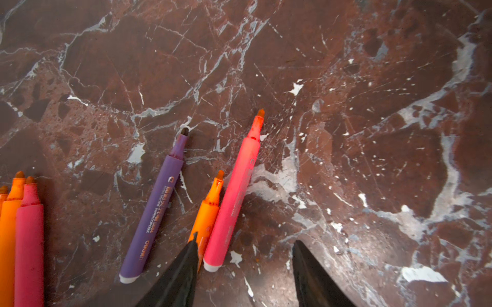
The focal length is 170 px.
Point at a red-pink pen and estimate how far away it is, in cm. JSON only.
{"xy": [216, 252], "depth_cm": 12.7}
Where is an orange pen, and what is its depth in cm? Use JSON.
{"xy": [209, 208], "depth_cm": 13.4}
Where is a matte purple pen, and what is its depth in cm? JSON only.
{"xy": [132, 267], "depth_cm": 13.4}
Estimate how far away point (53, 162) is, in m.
0.172
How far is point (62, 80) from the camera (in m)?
0.186
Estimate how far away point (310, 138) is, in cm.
14.4
